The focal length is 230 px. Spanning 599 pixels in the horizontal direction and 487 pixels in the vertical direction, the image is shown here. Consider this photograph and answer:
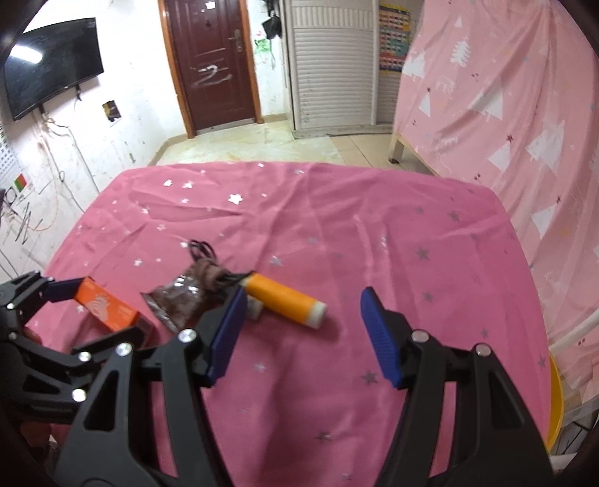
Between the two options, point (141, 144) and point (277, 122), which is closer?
point (141, 144)

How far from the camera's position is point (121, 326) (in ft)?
0.351

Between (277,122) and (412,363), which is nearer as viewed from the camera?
(412,363)

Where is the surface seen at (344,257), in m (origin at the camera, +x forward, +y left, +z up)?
(0.168, -0.030, -0.016)

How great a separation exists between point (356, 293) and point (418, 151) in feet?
4.603

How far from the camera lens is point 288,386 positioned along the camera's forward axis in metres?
0.109

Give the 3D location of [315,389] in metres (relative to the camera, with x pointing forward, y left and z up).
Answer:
(0.107, -0.006, -0.085)

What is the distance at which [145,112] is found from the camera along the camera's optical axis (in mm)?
1712

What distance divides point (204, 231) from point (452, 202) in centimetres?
24.3

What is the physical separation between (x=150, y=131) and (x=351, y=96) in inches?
80.50

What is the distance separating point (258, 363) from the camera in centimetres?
11.9

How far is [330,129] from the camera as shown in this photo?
1.936 m

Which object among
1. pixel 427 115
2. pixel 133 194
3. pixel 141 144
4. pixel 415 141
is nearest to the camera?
pixel 133 194

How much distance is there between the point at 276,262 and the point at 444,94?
1.324 metres

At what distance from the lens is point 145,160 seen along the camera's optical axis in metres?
1.805

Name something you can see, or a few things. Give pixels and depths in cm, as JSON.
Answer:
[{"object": "orange tube", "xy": [286, 300], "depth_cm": 13.2}]

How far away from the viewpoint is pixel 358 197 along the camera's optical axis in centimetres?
21.1

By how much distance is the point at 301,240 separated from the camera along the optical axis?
0.181 m
